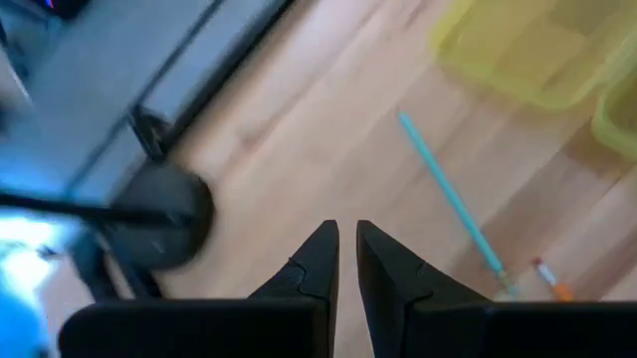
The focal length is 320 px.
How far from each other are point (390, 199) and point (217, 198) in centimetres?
19.7

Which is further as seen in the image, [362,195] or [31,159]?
[31,159]

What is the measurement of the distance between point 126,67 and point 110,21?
0.405m

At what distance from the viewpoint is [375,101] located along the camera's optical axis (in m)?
0.321

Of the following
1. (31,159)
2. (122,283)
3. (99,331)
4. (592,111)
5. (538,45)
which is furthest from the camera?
(31,159)

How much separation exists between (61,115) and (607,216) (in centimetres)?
254.9

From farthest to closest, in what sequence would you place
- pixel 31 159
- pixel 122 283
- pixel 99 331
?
pixel 31 159
pixel 122 283
pixel 99 331

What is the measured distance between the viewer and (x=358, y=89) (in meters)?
0.331

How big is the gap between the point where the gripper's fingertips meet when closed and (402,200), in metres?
0.194

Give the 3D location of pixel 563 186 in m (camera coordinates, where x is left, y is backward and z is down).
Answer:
(-0.189, -0.248, 0.003)

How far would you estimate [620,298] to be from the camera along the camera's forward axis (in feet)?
0.738

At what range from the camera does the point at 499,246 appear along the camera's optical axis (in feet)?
0.843

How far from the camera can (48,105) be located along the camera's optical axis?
2.039 metres

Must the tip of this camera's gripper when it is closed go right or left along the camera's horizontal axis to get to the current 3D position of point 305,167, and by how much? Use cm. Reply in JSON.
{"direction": "left", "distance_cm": 2.7}

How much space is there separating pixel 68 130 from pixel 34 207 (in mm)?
2084

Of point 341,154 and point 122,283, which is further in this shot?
point 122,283

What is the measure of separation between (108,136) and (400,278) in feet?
6.738

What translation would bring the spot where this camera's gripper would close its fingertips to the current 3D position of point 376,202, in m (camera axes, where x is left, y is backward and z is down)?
(-0.042, -0.191, 0.000)

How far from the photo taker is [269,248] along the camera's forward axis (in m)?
0.333

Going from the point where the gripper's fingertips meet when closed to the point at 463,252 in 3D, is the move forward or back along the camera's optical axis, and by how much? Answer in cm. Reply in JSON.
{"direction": "forward", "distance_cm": 15.6}

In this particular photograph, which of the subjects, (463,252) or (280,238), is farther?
(280,238)

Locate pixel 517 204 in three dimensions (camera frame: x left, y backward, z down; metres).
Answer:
(-0.158, -0.258, 0.018)

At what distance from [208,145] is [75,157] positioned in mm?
1942

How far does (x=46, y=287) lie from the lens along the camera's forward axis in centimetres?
41.9

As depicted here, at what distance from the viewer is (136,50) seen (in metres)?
1.801

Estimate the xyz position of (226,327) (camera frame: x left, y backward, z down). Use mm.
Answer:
(10, -35, 16)

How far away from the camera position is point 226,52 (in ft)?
1.273
